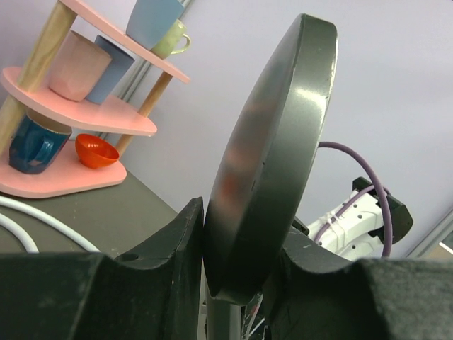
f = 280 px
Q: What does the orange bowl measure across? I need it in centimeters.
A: 10.1 cm
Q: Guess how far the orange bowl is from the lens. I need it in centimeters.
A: 72.9 cm
